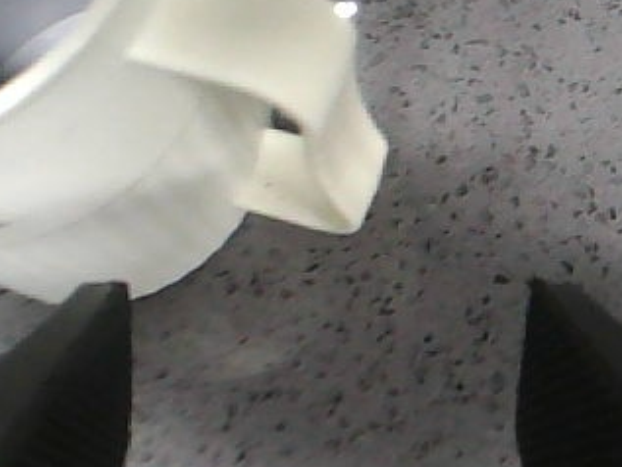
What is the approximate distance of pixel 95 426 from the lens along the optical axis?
10.1cm

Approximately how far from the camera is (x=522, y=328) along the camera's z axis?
0.650 feet

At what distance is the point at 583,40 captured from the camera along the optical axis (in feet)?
0.703

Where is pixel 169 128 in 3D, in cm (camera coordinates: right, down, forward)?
(-2.3, -1.7, 15.8)

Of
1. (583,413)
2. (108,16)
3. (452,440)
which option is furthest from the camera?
(452,440)

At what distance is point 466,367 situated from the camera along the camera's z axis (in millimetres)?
198

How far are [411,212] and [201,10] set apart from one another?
0.290 ft

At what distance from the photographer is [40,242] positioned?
16.5cm

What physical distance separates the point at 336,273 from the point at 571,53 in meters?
0.072

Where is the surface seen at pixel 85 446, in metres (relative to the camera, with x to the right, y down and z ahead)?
(-0.022, 0.021, 0.099)

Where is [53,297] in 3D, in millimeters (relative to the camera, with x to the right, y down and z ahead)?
(-53, 13, 203)

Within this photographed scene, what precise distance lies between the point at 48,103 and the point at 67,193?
27mm

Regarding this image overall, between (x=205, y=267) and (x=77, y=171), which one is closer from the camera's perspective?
(x=77, y=171)

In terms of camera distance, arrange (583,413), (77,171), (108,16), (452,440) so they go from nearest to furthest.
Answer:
1. (583,413)
2. (108,16)
3. (77,171)
4. (452,440)

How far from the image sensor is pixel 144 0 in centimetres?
13.1

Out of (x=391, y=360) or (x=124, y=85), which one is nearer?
(x=124, y=85)

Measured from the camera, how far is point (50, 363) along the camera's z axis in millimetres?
93

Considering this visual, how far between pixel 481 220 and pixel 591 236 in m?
0.023

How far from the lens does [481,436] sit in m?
0.194

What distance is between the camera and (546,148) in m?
0.208

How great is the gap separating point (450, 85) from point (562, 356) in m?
0.125

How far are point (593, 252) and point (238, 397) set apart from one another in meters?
0.079

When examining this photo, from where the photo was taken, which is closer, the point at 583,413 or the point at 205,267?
the point at 583,413
